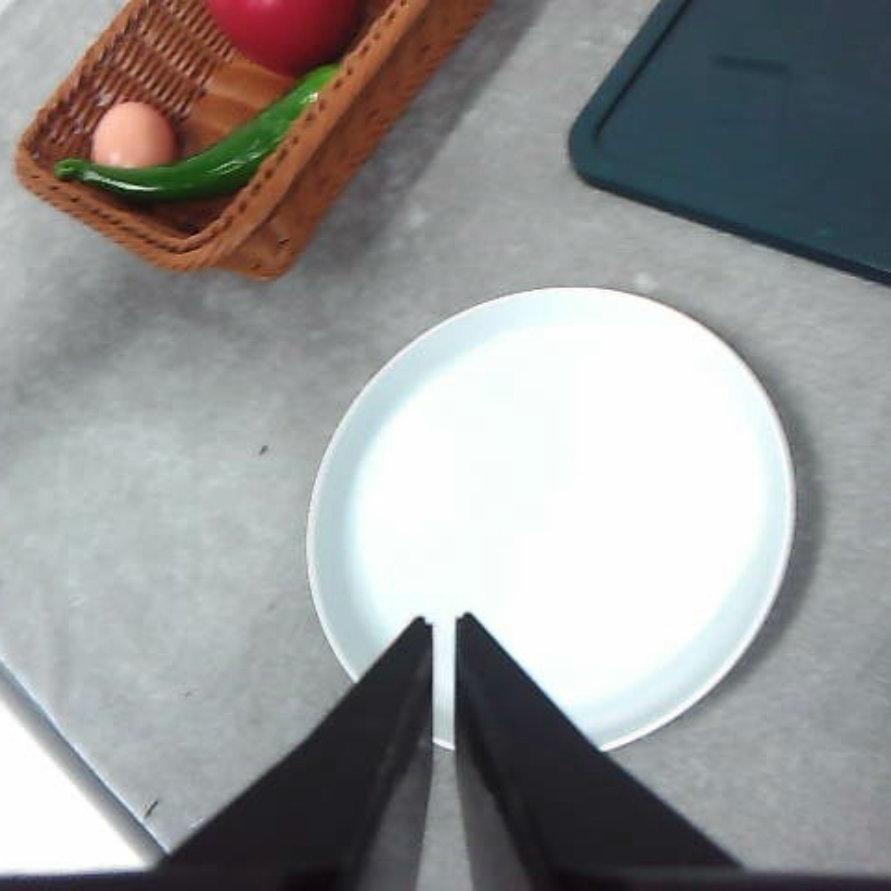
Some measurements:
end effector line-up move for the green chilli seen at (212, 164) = 12 cm to the left / 5 cm up.
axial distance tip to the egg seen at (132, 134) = 38 cm.
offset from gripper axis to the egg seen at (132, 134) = 17 cm to the left / 6 cm up.
